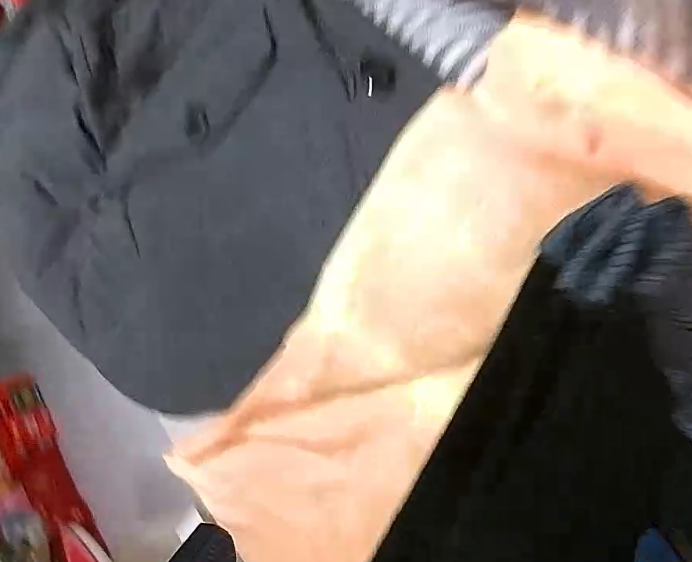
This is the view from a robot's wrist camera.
Q1. Need the closer of the point at (378, 38) and the point at (258, 346) to the camera.
A1. The point at (378, 38)

Q2. Check if the point at (420, 177) is closer to camera than the point at (193, 119). Yes or no?
A2. Yes

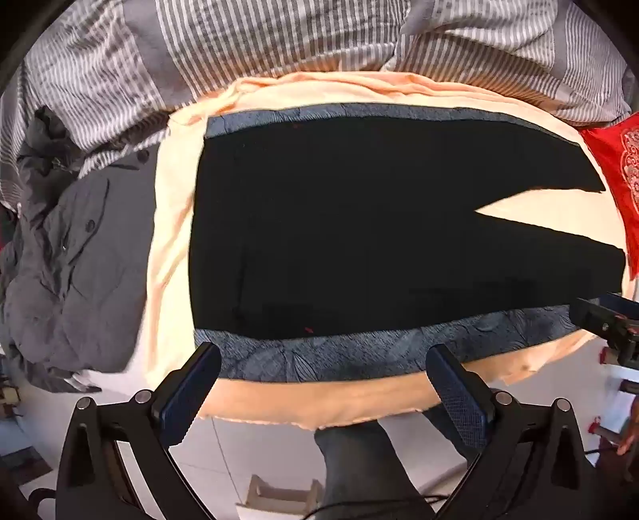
Q3. Check if the point at (363, 108) is closer to camera than the point at (217, 337). Yes or no?
A3. No

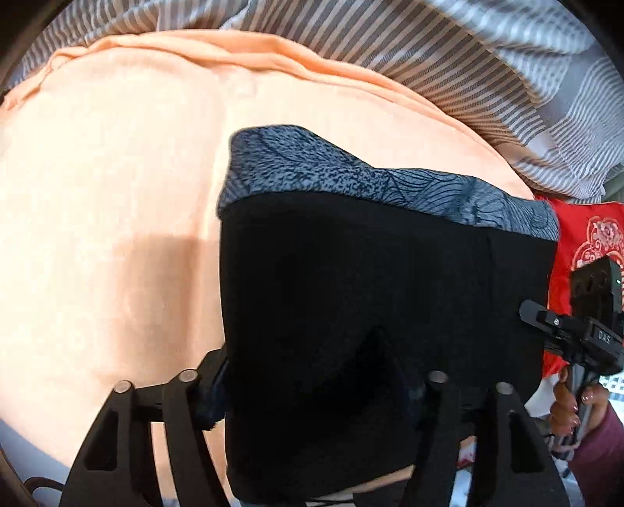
Q4. Check if the point at (413, 405) is closer to camera than the point at (398, 265). Yes or no?
A4. Yes

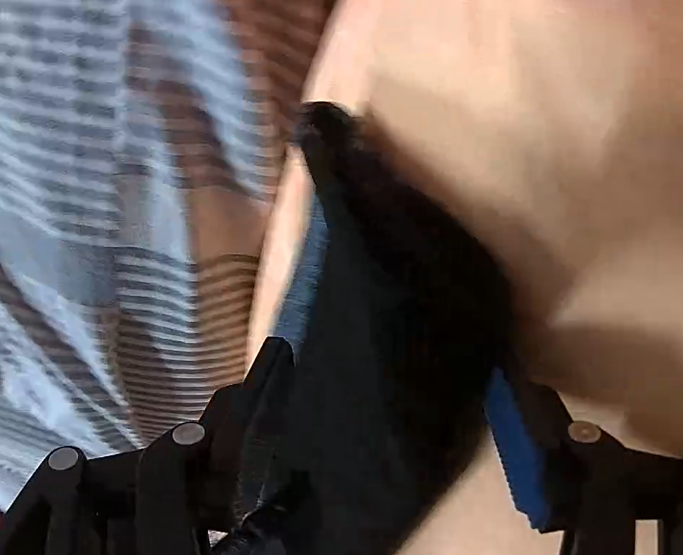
Q5. Check if the point at (258, 216) is closer to camera than the point at (159, 534). Yes or no?
A5. No

